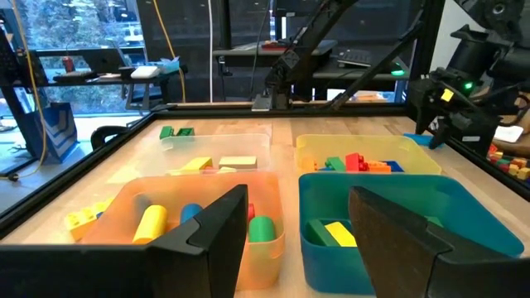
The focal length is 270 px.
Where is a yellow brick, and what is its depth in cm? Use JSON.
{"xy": [233, 161], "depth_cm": 45.0}
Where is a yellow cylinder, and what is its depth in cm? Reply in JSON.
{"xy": [151, 227], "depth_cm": 30.7}
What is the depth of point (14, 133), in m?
2.939
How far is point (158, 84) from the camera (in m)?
2.226
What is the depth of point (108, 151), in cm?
56.3
